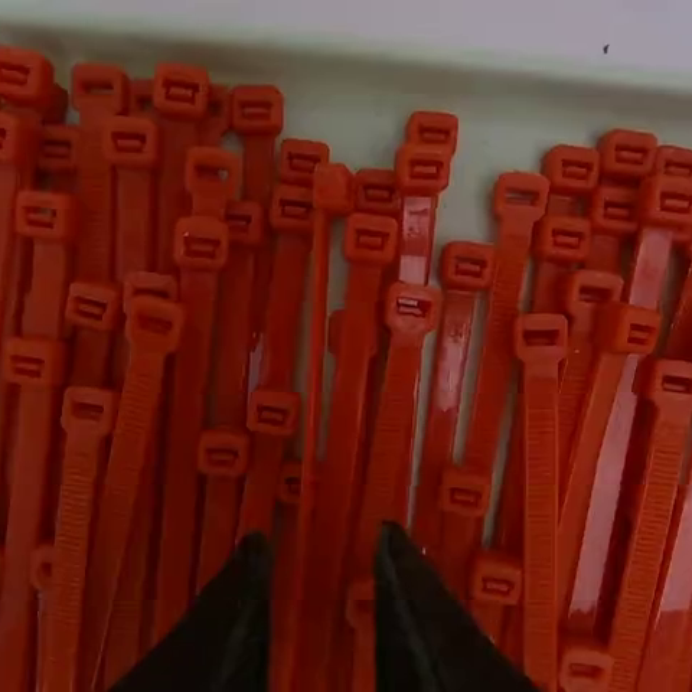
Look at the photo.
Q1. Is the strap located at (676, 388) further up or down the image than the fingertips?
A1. Up.

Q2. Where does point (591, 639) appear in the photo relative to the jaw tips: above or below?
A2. Below.

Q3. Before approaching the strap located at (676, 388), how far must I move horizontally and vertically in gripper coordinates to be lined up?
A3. Right: 0.065 m, up: 0.021 m.

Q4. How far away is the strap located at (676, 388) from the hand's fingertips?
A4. 0.071 m.

